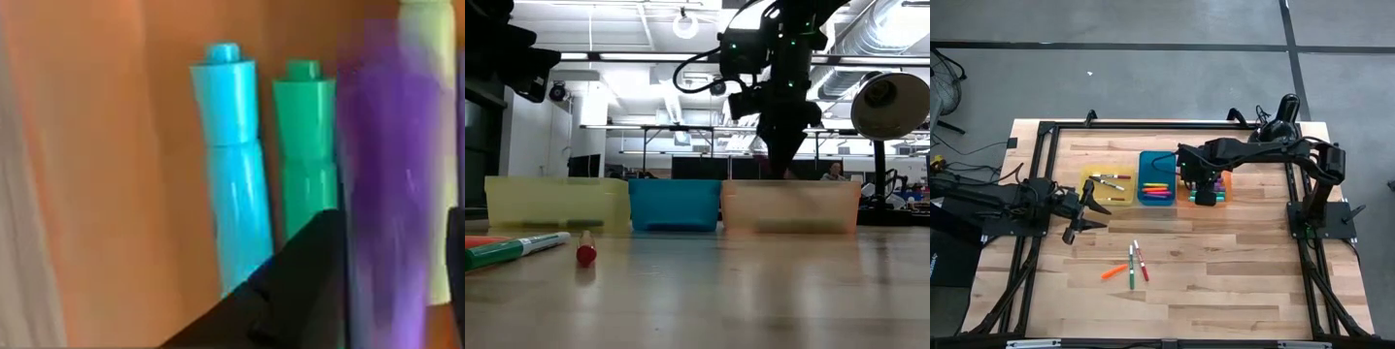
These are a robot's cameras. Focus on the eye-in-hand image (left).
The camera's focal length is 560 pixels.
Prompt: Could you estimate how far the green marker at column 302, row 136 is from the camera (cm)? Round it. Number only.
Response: 16

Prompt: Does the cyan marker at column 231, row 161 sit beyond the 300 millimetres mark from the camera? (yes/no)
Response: no

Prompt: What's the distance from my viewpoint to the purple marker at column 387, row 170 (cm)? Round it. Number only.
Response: 16

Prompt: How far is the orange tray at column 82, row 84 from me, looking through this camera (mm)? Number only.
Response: 180

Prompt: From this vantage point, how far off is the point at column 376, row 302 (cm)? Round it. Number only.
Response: 16

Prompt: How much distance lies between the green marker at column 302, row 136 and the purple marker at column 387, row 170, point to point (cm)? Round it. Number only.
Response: 3

